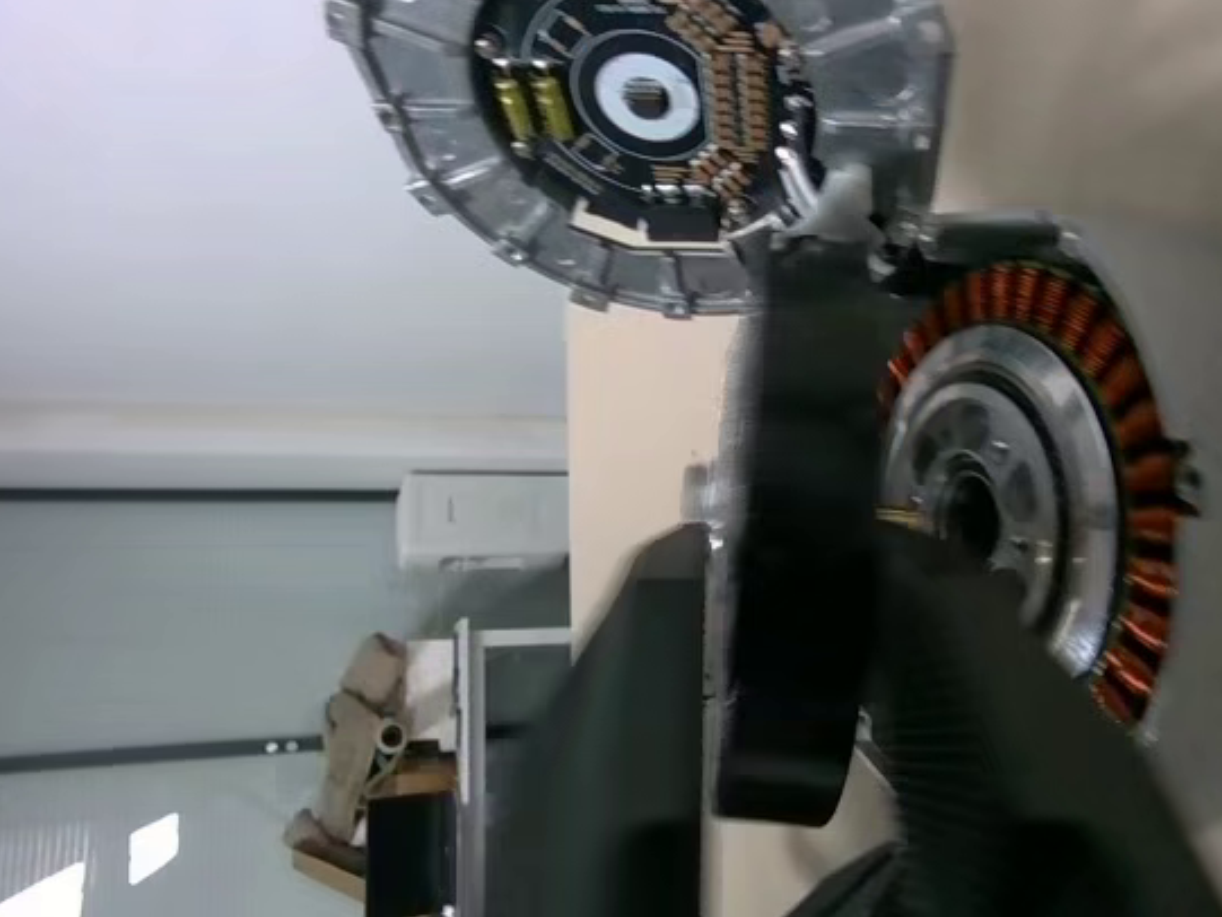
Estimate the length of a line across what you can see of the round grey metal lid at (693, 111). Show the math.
Real span: about 8.7 cm
Opposite edges: (376, 111), (943, 111)
Apparent span = 943 - 376 = 567 px
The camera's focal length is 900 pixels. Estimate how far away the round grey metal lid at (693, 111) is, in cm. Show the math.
Distance = focal length * real span / apparent span = 900 * 8.7 / 567 = 13.8 cm
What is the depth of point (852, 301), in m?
0.103
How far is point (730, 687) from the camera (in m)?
0.091
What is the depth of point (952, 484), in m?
0.140
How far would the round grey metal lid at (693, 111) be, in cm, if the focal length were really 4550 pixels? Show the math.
Distance = focal length * real span / apparent span = 4550 * 8.7 / 567 = 69.8 cm
